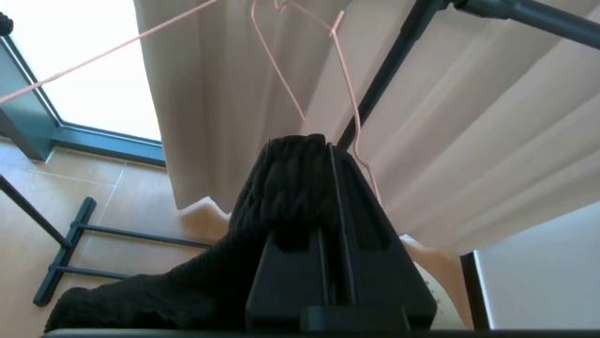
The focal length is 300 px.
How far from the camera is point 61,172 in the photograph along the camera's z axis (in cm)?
124.8

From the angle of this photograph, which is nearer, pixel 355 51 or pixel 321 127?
pixel 355 51

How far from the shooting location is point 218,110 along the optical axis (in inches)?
31.49

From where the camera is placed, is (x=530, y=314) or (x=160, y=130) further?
(x=530, y=314)

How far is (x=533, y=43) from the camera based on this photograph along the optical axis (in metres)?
0.53

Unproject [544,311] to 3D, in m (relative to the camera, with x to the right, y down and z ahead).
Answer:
(0.843, 0.485, 1.011)

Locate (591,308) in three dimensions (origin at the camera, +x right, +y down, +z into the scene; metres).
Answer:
(0.880, 0.418, 0.889)

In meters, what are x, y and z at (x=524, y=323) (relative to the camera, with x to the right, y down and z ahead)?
(0.820, 0.557, 1.069)

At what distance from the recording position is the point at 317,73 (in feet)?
2.09

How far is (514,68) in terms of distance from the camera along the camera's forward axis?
0.58m

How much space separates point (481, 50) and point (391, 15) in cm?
17.8

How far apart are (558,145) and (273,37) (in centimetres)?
77.3

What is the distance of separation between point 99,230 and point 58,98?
568 millimetres

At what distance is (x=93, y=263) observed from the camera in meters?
1.10

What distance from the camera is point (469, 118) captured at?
0.69 m

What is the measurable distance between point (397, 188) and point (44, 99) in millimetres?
1398

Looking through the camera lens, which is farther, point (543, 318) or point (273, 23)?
point (543, 318)

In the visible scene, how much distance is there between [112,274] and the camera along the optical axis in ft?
3.54

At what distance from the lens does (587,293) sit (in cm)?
90.7

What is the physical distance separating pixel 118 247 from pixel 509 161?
1.35 m

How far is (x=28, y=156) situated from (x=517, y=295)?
201.1 centimetres

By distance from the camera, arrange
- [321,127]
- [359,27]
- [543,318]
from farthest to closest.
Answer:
[543,318]
[321,127]
[359,27]

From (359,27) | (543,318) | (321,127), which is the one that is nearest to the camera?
(359,27)
